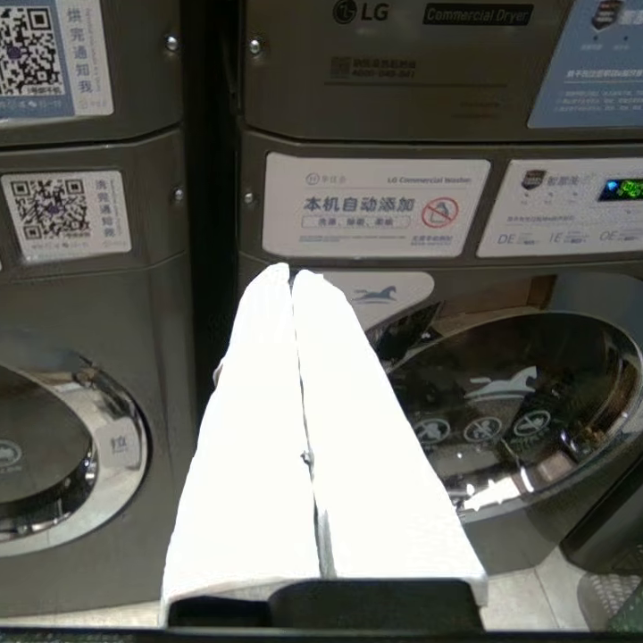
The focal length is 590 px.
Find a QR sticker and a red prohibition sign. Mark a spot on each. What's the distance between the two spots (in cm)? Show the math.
QR sticker: pixel (68, 206), depth ≈ 50.8 cm
Red prohibition sign: pixel (440, 211), depth ≈ 53.3 cm
Gap across the image ≈ 33.2 cm
Depth gap = 53.3 - 50.8 = 2.5 cm
Distance = √(gap across the image² + depth gap²) = √(33.2² + 2.5²) = 33.3 cm
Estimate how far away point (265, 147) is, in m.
0.497
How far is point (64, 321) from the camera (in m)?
0.604
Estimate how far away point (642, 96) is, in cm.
46.2
